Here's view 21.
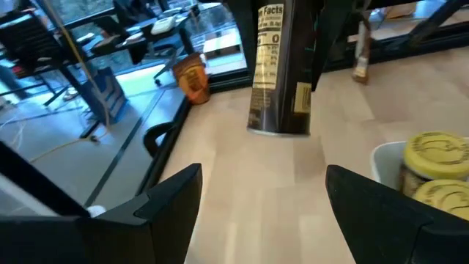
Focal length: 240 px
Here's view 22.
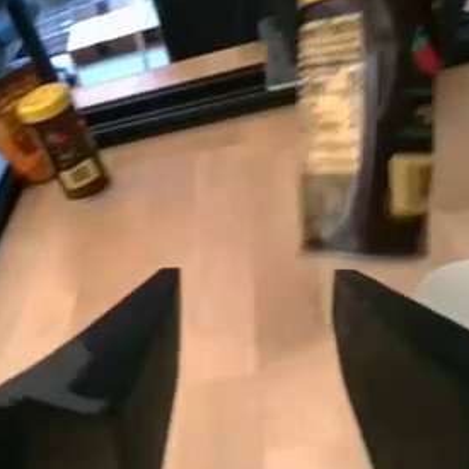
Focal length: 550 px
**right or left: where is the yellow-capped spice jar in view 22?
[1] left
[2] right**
[1] left

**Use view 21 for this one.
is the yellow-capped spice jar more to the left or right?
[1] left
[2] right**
[2] right

